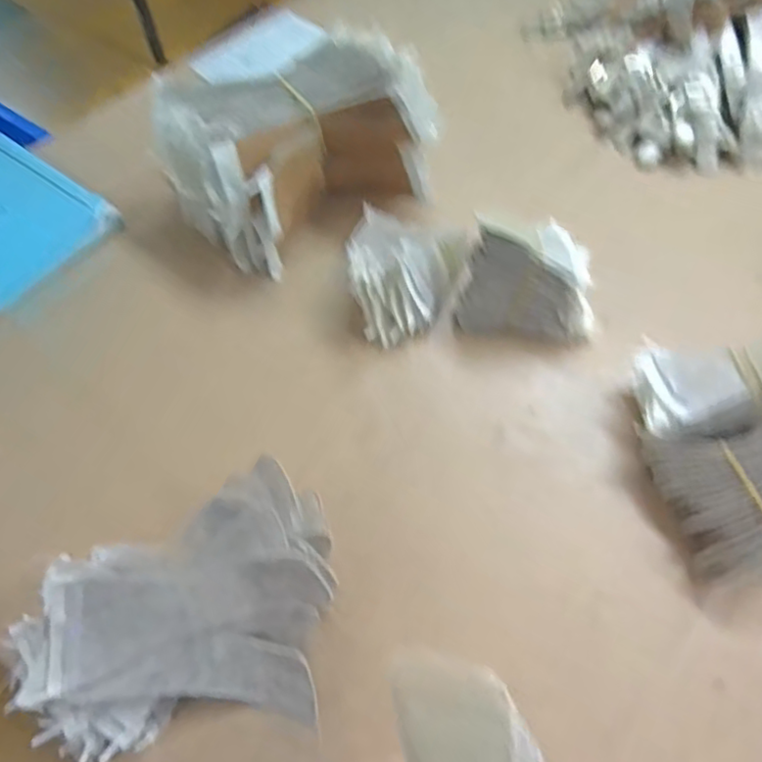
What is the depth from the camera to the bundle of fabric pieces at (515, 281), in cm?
51.9
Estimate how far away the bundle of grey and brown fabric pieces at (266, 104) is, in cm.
59.1
